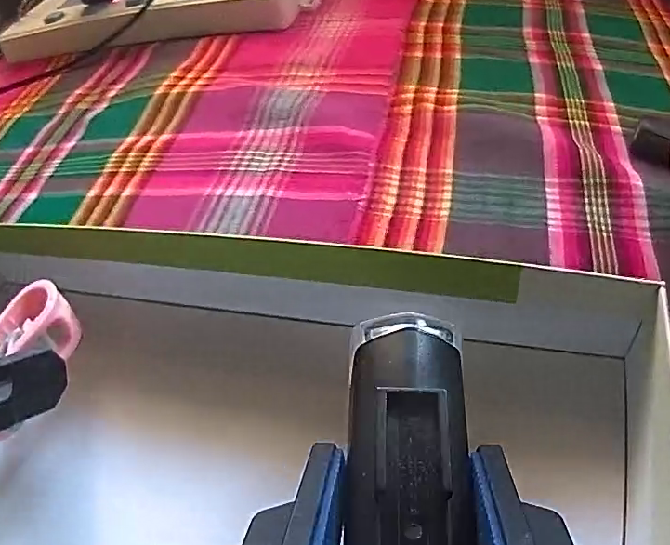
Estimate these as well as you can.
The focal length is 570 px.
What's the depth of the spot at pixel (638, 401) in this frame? approximately 5.1 inches
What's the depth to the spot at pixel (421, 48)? approximately 11.5 inches
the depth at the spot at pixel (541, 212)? approximately 7.8 inches
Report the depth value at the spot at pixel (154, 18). approximately 13.3 inches
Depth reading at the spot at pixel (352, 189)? approximately 8.6 inches
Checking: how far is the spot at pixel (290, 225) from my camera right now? approximately 8.2 inches
